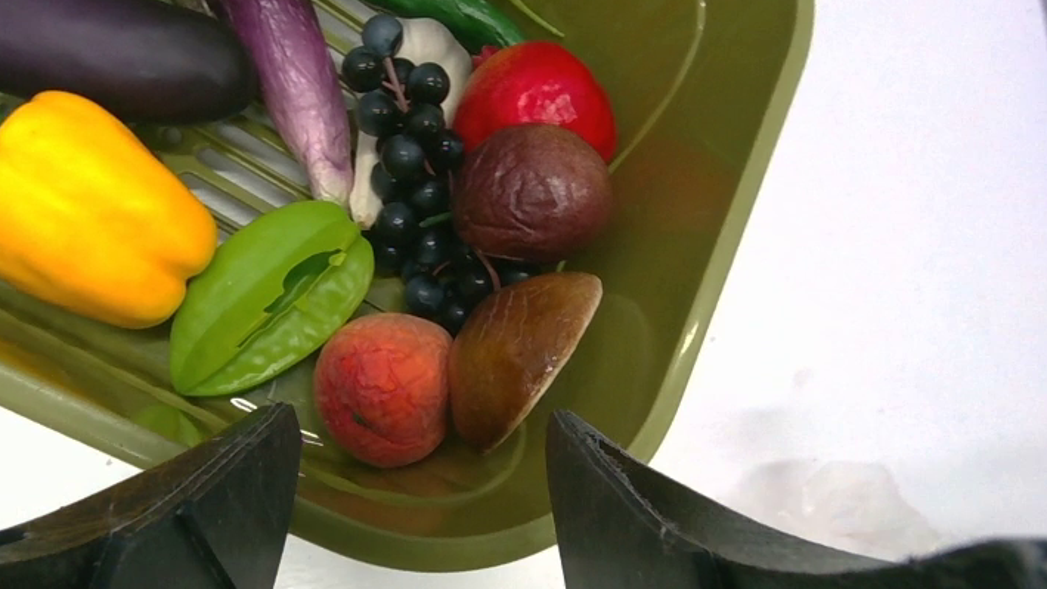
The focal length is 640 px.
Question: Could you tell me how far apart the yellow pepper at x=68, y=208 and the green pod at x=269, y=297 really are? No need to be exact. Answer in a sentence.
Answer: The distance is about 8 cm.

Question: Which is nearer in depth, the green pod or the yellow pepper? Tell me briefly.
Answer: the yellow pepper

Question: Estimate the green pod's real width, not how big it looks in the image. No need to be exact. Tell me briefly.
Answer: Roughly 6 cm.

